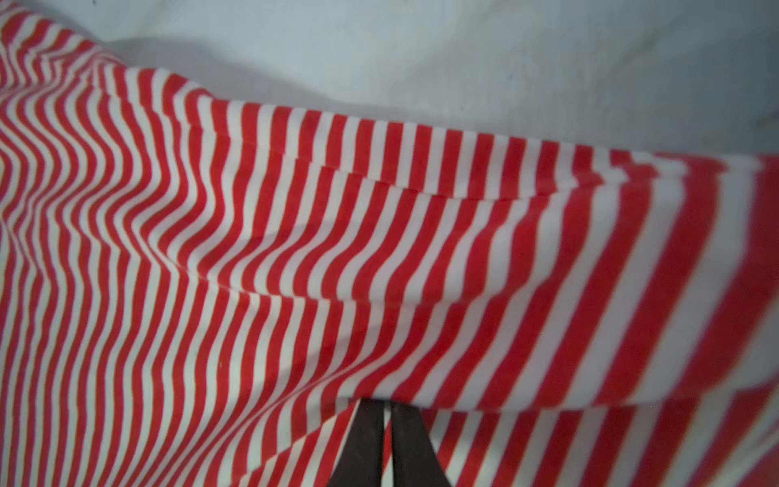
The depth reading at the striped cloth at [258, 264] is 4.2 inches.
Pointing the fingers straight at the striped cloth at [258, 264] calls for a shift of 2.0 inches left and 1.2 inches up.
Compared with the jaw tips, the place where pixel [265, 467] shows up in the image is lower.
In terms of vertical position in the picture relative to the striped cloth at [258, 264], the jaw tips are further down.
